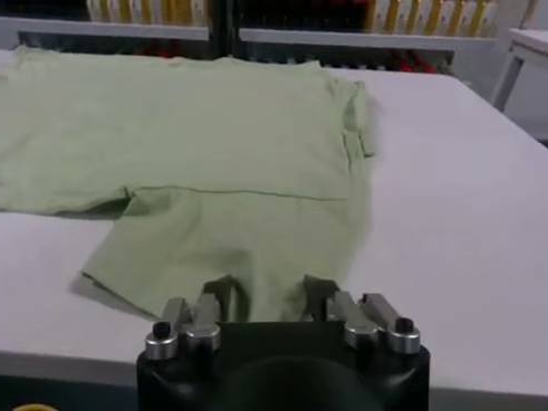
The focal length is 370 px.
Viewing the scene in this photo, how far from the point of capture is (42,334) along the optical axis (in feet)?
0.60

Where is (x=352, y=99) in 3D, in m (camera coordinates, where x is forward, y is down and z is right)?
(0.454, -0.128, 0.094)

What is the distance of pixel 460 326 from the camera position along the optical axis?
0.681ft

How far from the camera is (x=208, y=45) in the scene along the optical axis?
4.083 ft

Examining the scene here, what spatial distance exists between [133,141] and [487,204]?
1.033 feet

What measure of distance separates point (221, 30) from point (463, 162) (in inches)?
42.37

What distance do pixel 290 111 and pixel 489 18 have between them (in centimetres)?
120.4

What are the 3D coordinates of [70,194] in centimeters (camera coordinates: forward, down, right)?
(27.3, -0.8, -15.3)

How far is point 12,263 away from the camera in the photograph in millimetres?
217

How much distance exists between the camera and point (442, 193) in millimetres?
312

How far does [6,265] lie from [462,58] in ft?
4.97

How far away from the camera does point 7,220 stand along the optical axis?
247mm

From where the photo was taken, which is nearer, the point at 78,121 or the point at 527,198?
the point at 527,198

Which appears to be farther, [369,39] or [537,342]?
[369,39]

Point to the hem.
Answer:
(119, 292)

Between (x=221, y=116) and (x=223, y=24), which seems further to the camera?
(x=223, y=24)

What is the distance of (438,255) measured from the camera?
25.2 cm

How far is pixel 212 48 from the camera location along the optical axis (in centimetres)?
124.3
